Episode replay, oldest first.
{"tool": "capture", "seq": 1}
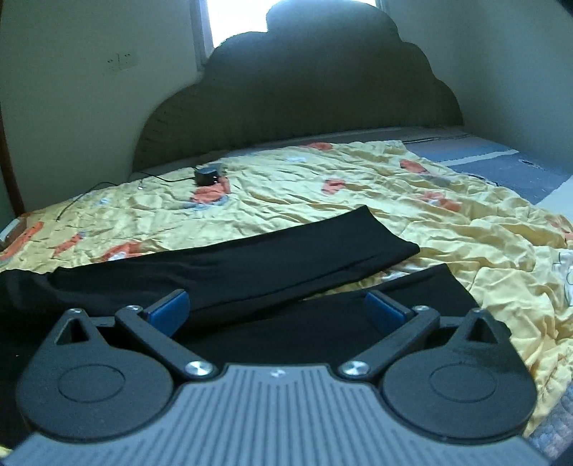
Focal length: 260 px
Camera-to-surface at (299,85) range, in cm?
119.0
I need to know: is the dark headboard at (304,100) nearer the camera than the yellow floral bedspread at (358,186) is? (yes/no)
no
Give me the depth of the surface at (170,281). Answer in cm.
31.8
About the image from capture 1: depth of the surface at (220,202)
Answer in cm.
52.7
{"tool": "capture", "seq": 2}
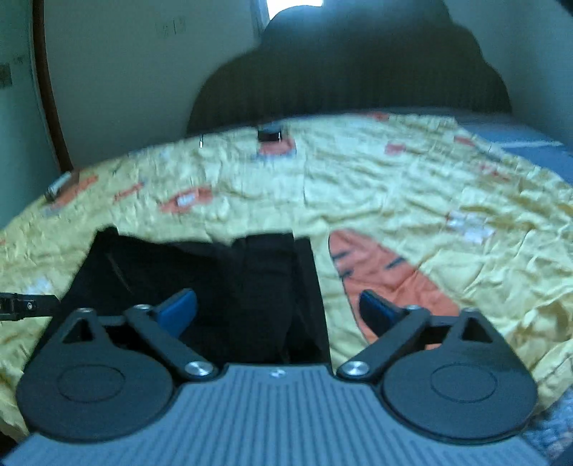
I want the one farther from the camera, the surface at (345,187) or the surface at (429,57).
surface at (429,57)
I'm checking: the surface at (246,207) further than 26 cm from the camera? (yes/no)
yes
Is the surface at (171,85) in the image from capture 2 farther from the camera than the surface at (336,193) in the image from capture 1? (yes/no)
yes
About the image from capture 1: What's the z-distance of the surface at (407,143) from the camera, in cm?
106.1
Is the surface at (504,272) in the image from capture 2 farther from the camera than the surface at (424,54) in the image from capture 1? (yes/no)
no
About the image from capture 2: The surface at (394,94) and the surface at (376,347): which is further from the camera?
surface at (394,94)
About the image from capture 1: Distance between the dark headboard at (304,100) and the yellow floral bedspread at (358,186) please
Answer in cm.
89.7
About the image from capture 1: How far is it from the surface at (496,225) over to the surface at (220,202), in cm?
50.6
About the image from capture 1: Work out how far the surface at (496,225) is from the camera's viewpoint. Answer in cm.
31.2
